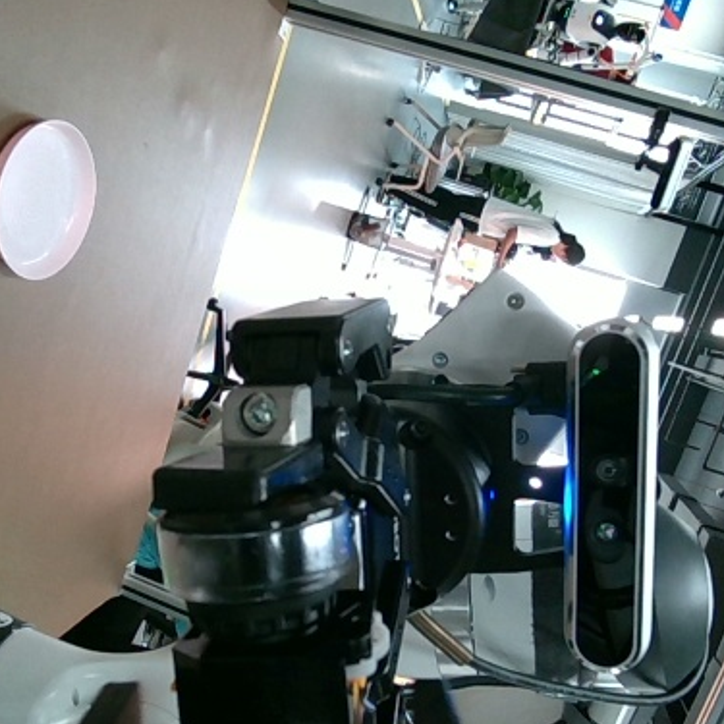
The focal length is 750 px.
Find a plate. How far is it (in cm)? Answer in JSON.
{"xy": [43, 180], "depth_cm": 83.6}
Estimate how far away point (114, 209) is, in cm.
101.4
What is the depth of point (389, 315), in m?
0.267
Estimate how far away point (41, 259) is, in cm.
88.4
